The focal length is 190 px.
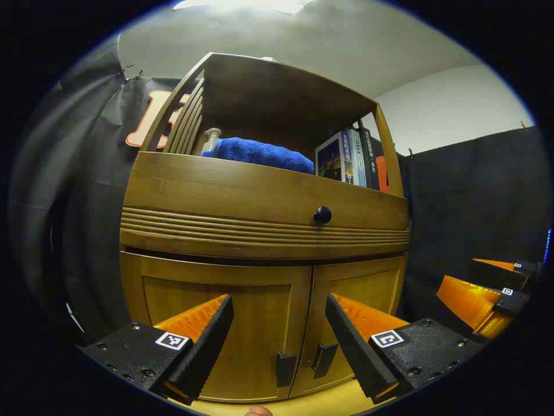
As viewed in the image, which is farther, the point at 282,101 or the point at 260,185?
the point at 282,101

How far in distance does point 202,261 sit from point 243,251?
0.185ft

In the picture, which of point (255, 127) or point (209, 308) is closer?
point (209, 308)

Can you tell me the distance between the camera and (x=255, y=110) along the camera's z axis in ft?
1.858

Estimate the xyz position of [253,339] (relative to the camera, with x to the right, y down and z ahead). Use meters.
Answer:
(-0.037, 0.228, 0.214)

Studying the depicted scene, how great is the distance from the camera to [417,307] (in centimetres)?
50.6

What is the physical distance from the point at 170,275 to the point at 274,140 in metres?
0.632

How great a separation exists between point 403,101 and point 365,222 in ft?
7.032

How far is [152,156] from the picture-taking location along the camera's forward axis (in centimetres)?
19.8

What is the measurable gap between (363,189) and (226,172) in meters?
0.236

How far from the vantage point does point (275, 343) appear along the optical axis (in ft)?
0.737

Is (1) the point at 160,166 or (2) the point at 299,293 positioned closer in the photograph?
(1) the point at 160,166

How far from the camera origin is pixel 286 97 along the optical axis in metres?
0.495

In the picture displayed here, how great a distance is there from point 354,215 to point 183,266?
269mm

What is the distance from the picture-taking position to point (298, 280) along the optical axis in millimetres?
248

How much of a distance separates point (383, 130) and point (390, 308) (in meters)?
0.547

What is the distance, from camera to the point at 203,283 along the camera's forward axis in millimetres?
204

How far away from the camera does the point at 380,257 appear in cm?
31.1

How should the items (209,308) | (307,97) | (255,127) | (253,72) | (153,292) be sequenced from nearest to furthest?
(209,308)
(153,292)
(253,72)
(307,97)
(255,127)

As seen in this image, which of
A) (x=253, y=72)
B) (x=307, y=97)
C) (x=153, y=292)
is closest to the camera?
(x=153, y=292)

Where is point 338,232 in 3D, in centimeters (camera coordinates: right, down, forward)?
(9.4, 4.3, 27.0)

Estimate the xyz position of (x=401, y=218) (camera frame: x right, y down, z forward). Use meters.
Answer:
(0.268, 0.025, 0.332)

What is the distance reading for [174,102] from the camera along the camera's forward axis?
259mm
